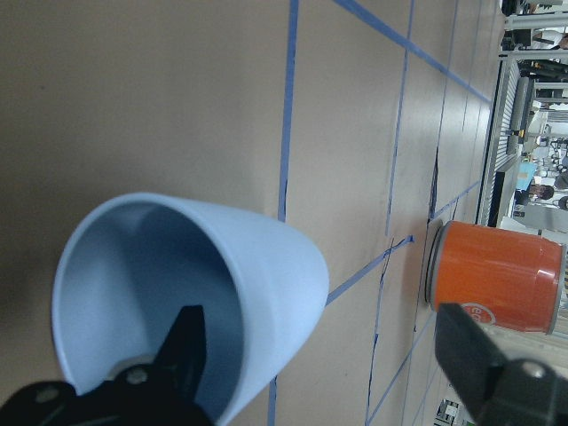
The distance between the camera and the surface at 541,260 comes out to 26.0 inches.
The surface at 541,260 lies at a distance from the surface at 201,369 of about 26.6 inches.
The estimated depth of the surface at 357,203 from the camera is 15.3 inches.
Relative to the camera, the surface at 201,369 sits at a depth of 5.5 inches.
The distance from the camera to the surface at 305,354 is 13.6 inches.
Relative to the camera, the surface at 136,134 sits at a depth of 6.5 inches.
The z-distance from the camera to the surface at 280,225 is 7.1 inches.
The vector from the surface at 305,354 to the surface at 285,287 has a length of 8.7 inches.
